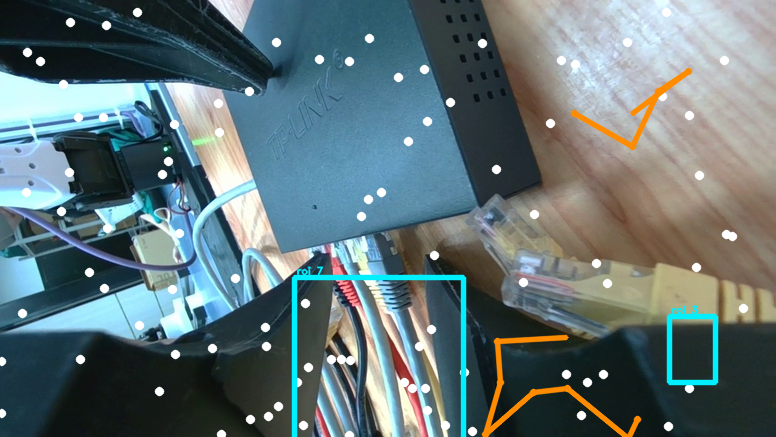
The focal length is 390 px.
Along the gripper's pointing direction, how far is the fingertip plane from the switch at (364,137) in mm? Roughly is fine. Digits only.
13
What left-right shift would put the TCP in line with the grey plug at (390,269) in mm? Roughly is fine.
4 right
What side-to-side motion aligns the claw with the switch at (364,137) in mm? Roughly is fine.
5 left
